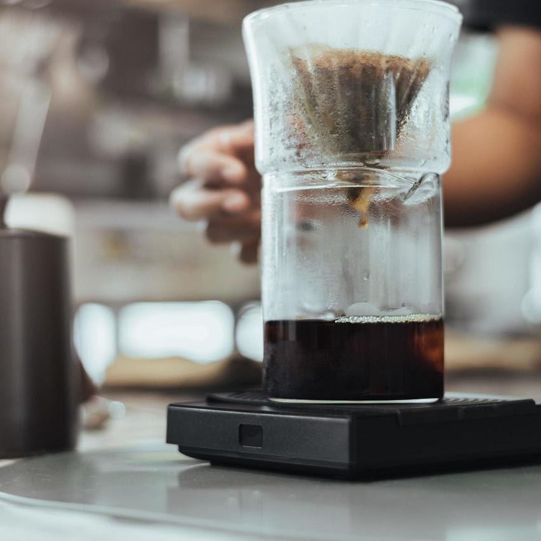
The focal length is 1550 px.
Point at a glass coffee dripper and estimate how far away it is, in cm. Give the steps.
Location: (353, 195)
Opposite edges: (353, 0), (353, 399)
Apparent size = 399 - 0 = 399 px
Actual size ≈ 18.6 cm
Depth = focal length * actual size / apparent size = 1550 * 18.6 / 399 = 72.3 cm
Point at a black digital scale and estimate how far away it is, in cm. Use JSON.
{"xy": [376, 432], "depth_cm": 66.8}
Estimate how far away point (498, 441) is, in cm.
71.0
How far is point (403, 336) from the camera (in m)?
0.72
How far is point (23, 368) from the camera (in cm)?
81.9
